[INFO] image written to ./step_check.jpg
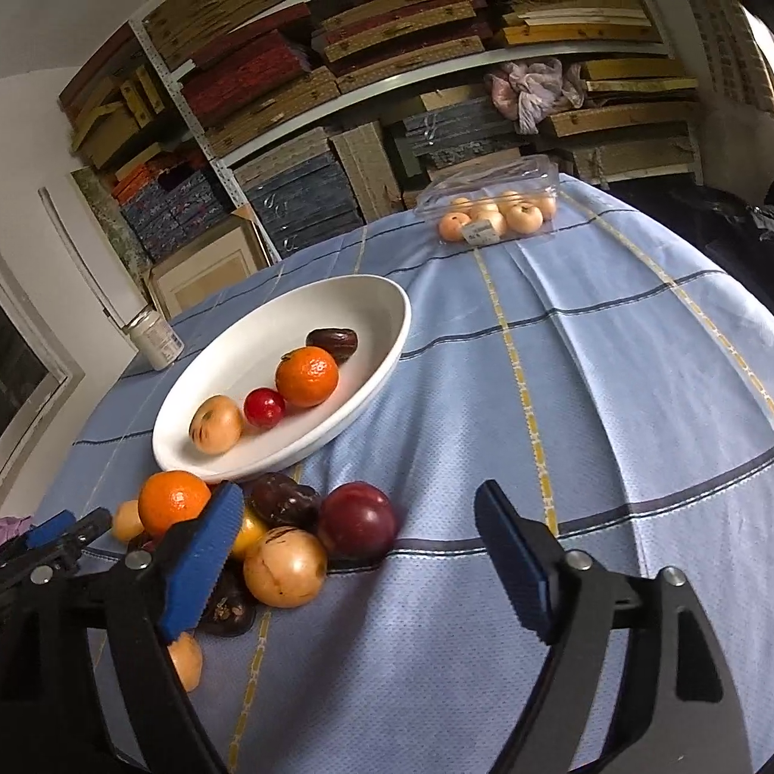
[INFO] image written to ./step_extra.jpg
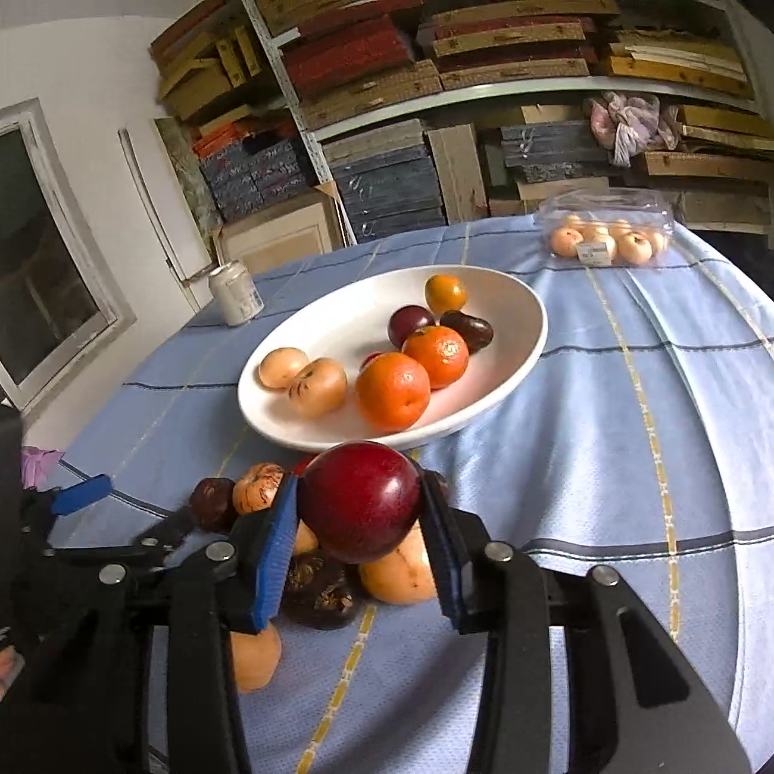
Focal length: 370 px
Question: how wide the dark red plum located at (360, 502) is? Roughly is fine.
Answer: Side to side, the width of the dark red plum located at (360, 502) is about 4 centimetres.

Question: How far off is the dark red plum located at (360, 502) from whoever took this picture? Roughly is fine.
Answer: Looking through the camera, the dark red plum located at (360, 502) is about 10 centimetres away.

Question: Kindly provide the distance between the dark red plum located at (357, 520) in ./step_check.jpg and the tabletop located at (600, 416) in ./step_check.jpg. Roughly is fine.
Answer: The estimated distance from the tabletop located at (600, 416) in ./step_check.jpg to the dark red plum located at (357, 520) in ./step_check.jpg is 14 centimetres.

